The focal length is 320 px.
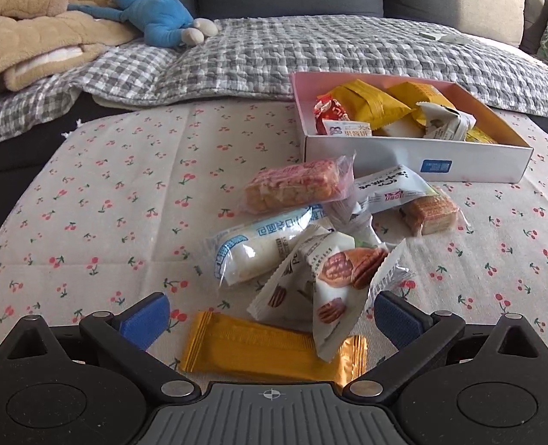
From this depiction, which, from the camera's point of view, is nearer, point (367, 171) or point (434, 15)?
point (367, 171)

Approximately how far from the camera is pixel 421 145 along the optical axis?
256 mm

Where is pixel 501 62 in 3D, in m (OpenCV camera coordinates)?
(0.437, -0.305, 0.447)

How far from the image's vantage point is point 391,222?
24.1cm

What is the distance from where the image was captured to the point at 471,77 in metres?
0.422

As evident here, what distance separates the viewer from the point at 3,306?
190 mm

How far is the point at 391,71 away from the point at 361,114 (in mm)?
175

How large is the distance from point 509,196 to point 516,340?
0.264 m

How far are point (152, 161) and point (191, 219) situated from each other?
11.3cm

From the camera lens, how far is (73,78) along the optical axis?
0.421 metres

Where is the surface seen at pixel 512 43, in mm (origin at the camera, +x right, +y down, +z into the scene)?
(850, -632, 771)

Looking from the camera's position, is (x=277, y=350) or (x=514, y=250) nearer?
(x=277, y=350)

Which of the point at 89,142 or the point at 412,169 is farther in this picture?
the point at 89,142

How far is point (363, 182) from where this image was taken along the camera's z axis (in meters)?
0.251

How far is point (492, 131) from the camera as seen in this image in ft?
1.051

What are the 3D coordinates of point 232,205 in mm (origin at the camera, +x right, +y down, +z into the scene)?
(-36, -14, 276)

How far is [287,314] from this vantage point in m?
0.173

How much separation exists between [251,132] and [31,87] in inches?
19.58

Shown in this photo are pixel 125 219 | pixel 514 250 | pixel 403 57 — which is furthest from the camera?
pixel 403 57

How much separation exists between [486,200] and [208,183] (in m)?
0.270

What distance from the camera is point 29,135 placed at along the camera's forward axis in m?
0.460

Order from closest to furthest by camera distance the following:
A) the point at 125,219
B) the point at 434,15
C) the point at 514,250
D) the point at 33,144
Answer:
the point at 514,250, the point at 125,219, the point at 33,144, the point at 434,15

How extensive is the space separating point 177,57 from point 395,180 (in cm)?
57.1
